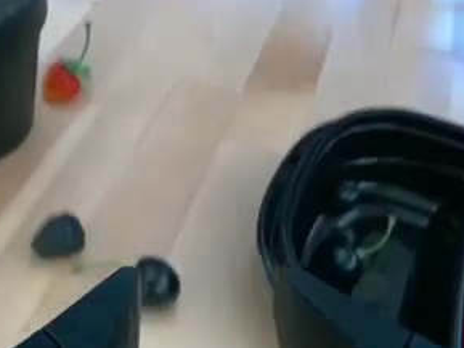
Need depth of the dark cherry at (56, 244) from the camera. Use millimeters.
Roughly 261 millimeters from the viewpoint.
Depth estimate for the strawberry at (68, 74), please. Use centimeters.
Roughly 34.0 centimeters from the viewpoint.
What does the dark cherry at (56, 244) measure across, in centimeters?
I'd estimate 2.5 centimeters.
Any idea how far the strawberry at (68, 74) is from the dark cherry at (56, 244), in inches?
Estimated: 5.2 inches.
